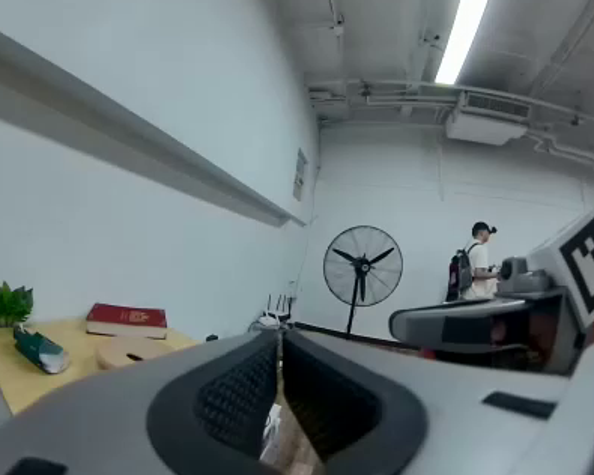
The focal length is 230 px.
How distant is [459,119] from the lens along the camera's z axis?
2.44m

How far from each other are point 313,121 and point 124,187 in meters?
2.81

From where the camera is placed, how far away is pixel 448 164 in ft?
9.80

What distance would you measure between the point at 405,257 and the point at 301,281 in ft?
4.91

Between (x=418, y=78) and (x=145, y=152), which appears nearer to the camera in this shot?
(x=145, y=152)

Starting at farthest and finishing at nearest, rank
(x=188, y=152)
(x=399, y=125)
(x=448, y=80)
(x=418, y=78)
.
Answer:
(x=399, y=125)
(x=418, y=78)
(x=448, y=80)
(x=188, y=152)

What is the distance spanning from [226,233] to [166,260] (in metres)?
0.57

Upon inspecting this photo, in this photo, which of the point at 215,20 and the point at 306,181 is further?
the point at 306,181

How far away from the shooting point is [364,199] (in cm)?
320.8

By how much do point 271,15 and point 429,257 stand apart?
331.4 centimetres

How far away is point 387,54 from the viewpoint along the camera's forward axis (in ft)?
6.64

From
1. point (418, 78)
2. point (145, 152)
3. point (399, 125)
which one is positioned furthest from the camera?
point (399, 125)

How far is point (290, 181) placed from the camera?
2.34m

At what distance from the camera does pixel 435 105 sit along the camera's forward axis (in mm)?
2625

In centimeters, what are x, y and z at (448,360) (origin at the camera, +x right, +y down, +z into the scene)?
(11.5, 9.4, 14.7)

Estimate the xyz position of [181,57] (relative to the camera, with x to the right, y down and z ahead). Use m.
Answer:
(-0.477, -0.752, 0.712)

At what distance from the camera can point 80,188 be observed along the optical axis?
1.925 feet

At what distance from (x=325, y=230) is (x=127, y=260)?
2714 mm

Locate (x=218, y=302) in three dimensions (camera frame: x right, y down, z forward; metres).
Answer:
(-0.573, 0.493, 1.601)

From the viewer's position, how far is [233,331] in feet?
6.13

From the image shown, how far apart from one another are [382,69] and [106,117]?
290.0 cm

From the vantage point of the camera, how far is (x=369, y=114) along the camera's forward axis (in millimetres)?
3168

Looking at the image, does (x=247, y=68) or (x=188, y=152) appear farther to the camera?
(x=247, y=68)
